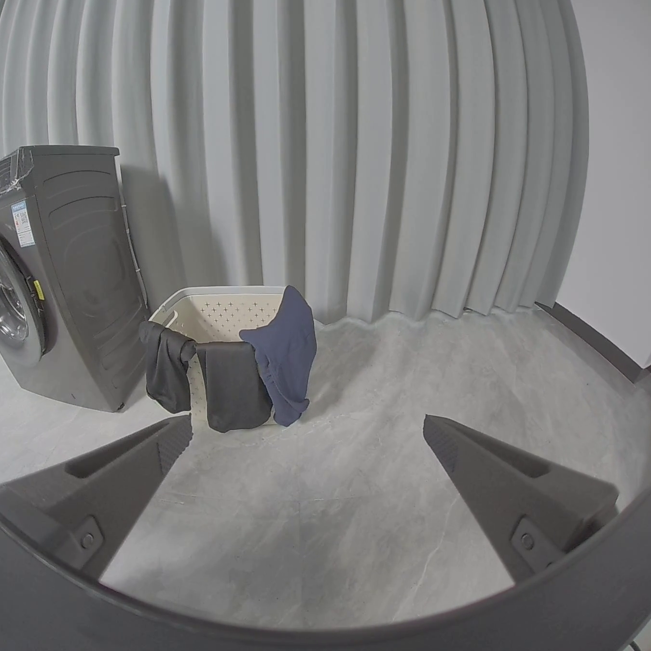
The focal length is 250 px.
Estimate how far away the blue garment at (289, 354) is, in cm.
57.5
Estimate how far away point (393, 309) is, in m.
1.233
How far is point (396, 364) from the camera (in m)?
0.935
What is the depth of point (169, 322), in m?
0.698
